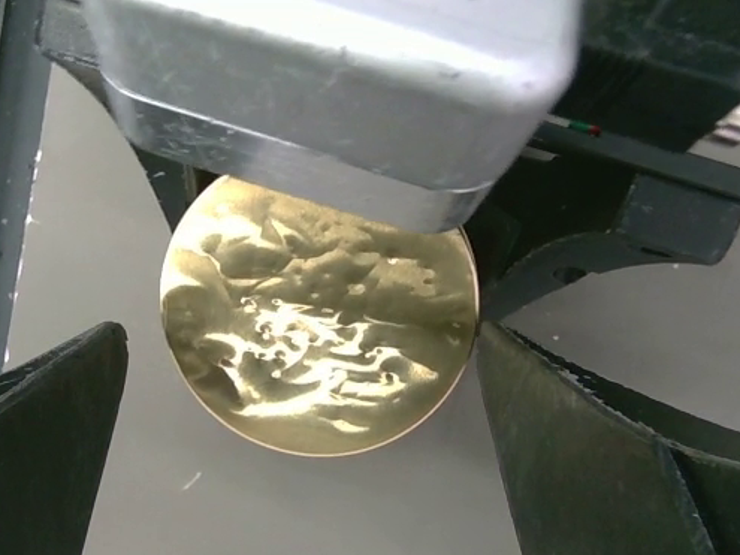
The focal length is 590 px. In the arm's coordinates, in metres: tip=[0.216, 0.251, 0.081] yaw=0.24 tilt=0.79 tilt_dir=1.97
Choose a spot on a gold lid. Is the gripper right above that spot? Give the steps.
Gold lid: pixel (320, 323)
Going straight down, the gripper lands at: (300, 341)
Offset right in the picture ≈ 0.004 m
Offset up in the picture ≈ 0.005 m
Picture right, in the arm's axes = (cos(yaw), sin(yaw)) = (cos(0.24), sin(0.24)) = (0.971, 0.238)
Picture up, in the arm's axes = (-sin(yaw), cos(yaw)) = (-0.238, 0.971)
Move = offset right × picture right + offset up × picture up = 0.004 × (0.971, 0.238) + 0.005 × (-0.238, 0.971) = (0.003, 0.006) m
Goal = tip + move = (0.216, 0.251) + (0.003, 0.006) = (0.219, 0.257) m
Length of the move = √(0.003² + 0.006²) = 0.007 m
Lined up (within 0.02 m)? 0.007 < 0.02, so yes
